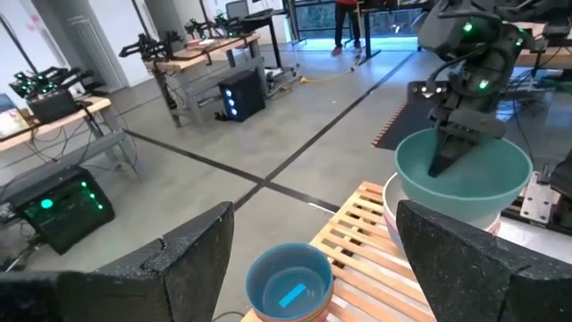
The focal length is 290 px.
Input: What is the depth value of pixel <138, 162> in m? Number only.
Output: 3.01
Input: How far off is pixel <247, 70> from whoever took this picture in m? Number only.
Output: 3.52
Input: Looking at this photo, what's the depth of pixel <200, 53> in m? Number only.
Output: 3.08
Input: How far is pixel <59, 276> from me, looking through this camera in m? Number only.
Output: 0.04
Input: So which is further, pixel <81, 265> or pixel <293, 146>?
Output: pixel <293, 146>
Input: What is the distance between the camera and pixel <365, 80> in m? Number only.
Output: 4.00
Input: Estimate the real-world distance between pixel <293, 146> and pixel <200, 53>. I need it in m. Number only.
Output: 1.42
